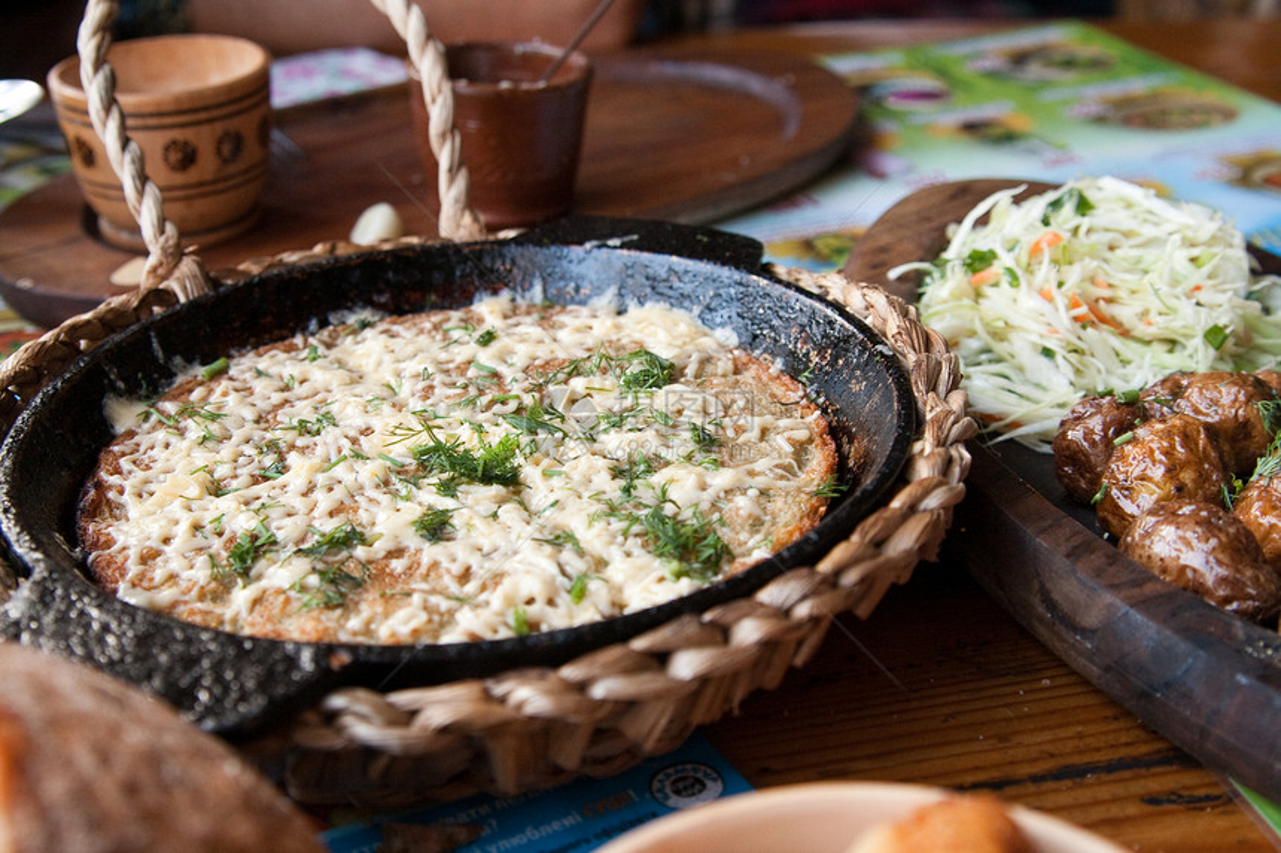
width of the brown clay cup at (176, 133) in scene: 8 cm
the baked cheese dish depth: 42 cm
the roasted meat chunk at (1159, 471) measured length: 4 cm
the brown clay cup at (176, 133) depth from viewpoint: 58 cm
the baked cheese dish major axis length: 20 cm
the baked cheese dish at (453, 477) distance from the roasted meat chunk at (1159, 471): 19 cm
